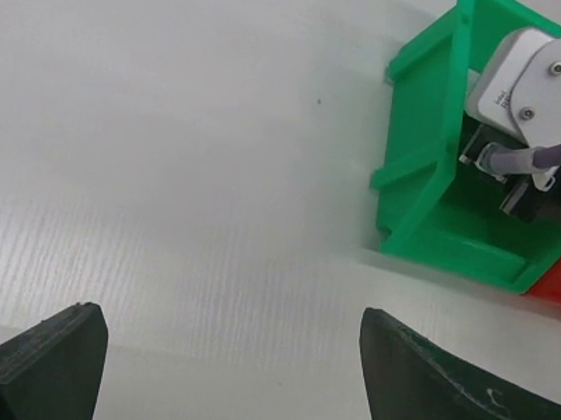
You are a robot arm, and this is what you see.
**Question:** how much distance between gripper fingers and the green bin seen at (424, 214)
A. 14.7 in
B. 8.3 in
**Answer:** B

